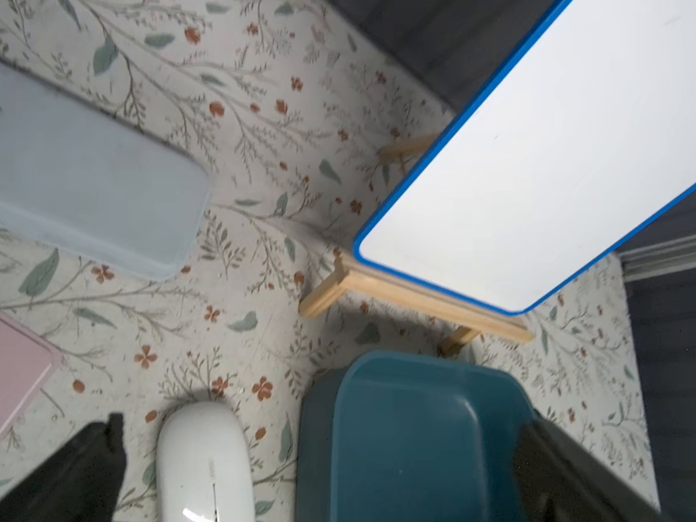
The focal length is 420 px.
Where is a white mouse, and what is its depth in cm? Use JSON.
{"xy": [204, 467], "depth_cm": 26.0}
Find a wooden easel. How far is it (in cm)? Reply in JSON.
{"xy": [353, 276], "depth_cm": 30.3}
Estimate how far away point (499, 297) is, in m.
0.377
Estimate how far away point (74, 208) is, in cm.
26.8
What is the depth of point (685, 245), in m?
0.766
